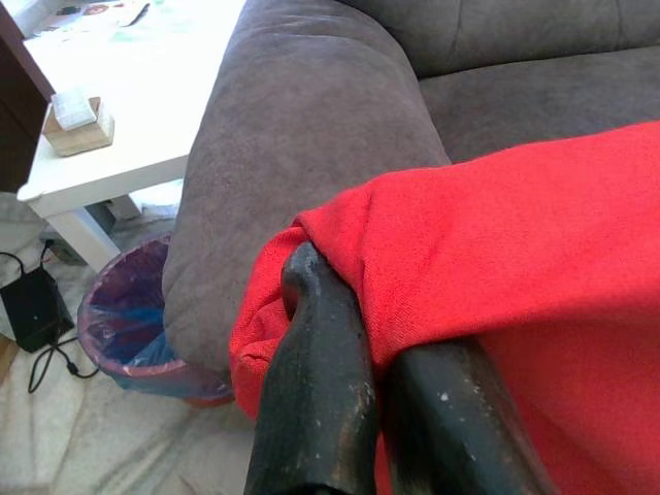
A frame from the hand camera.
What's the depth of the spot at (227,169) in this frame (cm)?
The spot at (227,169) sits about 33.9 cm away.
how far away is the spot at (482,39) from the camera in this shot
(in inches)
It's about 25.5 in away.
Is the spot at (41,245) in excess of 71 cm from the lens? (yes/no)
yes
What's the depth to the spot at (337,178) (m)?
I'd say 0.323 m.
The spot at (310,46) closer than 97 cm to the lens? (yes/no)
yes
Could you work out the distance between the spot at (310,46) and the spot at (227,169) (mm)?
232 mm
